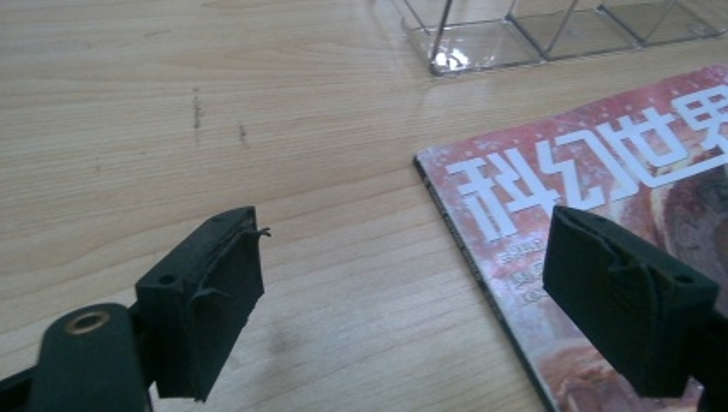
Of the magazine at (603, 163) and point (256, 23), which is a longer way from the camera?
point (256, 23)

